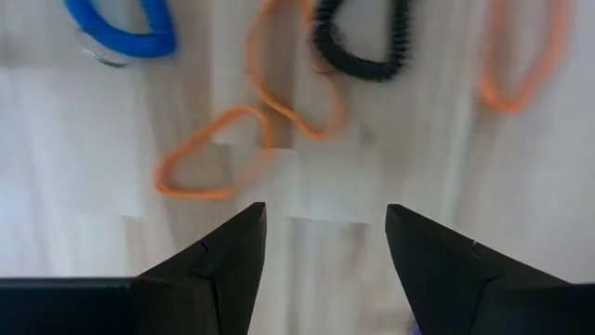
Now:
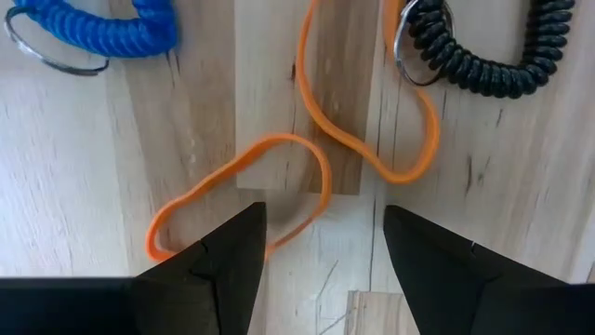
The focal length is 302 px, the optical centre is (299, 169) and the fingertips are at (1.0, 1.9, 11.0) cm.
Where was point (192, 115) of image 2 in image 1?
[185, 94]
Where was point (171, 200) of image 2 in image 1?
[170, 151]
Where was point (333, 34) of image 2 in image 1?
[272, 44]
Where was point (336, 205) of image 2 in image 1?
[277, 156]
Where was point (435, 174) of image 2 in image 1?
[341, 134]
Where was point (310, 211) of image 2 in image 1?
[261, 160]
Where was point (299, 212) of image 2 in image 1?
[254, 160]
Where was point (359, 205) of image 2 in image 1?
[293, 155]
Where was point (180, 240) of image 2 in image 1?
[178, 182]
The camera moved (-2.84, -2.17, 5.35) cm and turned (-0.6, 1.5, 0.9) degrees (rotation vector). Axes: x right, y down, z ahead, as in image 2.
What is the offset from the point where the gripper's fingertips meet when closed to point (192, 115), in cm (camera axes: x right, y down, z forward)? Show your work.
Match in image 1: (185, 94)
Lens distortion: small
With the camera's turn undone = (185, 94) rotated by (0.6, -1.5, -0.9) degrees = (174, 92)
Parallax in y = 92 - 115 = -23 px
Pixels from centre = 92 - 169 = -77 px
Depth = (focal length * move down - pixels from centre * move ahead) / parallax = (302 * (-2.17) - (-77) * 5.35) / (-23) = (-655.34 - (-411.95)) / (-23) = -243.39 / (-23) = 10.6 cm
Right of the camera = (x - centre x) * depth / focal length = (192 - 299) * 10.6 / 302 = -3.8 cm
Down from the camera = (y - centre y) * depth / focal length = (115 - 169) * 10.6 / 302 = -1.9 cm
Offset = (right, down, depth) - fingertips = (-3.8, -1.9, 10.6) - (1.0, 1.9, 11.0) = (-4.8, -3.8, -0.4) cm
Between the fingers? no
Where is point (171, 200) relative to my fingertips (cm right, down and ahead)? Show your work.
Match in image 1: (170, 151)
Lens distortion: small
With the camera's turn undone = (170, 151) rotated by (0.6, -1.5, -0.9) degrees = (160, 150)
Parallax in y = 150 - 200 = -50 px
Pixels from centre = 150 - 169 = -19 px
Depth = (focal length * move down - pixels from centre * move ahead) / parallax = (302 * (-2.17) - (-19) * 5.35) / (-50) = (-655.34 - (-101.65)) / (-50) = -553.69 / (-50) = 11.1 cm
Right of the camera = (x - centre x) * depth / focal length = (171 - 299) * 11.1 / 302 = -4.7 cm
Down from the camera = (y - centre y) * depth / focal length = (200 - 169) * 11.1 / 302 = 1.1 cm
Offset = (right, down, depth) - fingertips = (-4.7, 1.1, 11.1) - (1.0, 1.9, 11.0) = (-5.7, -0.8, 0.1) cm
Between the fingers? no
